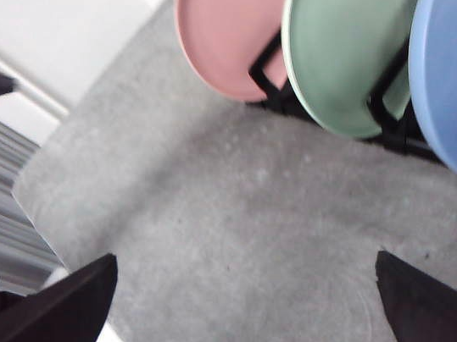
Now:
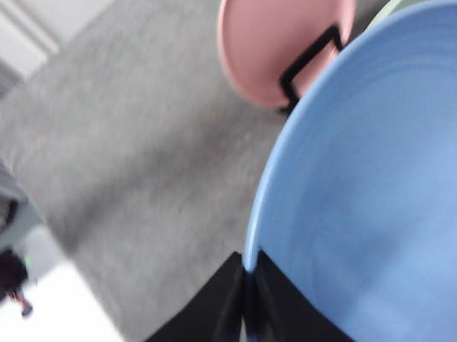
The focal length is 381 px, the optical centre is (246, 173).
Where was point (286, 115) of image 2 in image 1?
[269, 110]
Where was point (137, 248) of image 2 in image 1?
[143, 266]
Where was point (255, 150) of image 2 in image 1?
[244, 148]
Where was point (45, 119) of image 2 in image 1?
[61, 171]
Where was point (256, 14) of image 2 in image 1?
[213, 15]
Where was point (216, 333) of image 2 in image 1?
on the gripper
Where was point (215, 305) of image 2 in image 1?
on the gripper
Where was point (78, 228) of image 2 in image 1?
[90, 259]
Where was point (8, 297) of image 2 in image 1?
hidden
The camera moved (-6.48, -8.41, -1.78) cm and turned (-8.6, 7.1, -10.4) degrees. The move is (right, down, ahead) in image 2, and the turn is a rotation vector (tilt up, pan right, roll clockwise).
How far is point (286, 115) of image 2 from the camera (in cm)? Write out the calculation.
Match in image 1: (269, 110)
Lens distortion: small
With the camera's turn undone = (269, 110) rotated by (8.6, -7.1, 10.4) degrees = (239, 51)
Parallax in y = 51 - 115 = -64 px
Pixels from centre = 51 - 173 = -122 px
Depth = (focal length * move down - pixels from centre * move ahead) / parallax = (381 * (-8.41) - (-122) * (-1.78)) / (-64) = (-3204.21 - 217.16) / (-64) = -3421.37 / (-64) = 53.5 cm
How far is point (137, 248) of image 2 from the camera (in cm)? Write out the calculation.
Match in image 1: (143, 266)
Lens distortion: small
With the camera's turn undone = (143, 266) rotated by (8.6, -7.1, 10.4) degrees = (83, 185)
Parallax in y = 185 - 248 = -63 px
Pixels from centre = 185 - 173 = 12 px
Depth = (focal length * move down - pixels from centre * move ahead) / parallax = (381 * (-8.41) - 12 * (-1.78)) / (-63) = (-3204.21 - (-21.36)) / (-63) = -3182.85 / (-63) = 50.5 cm
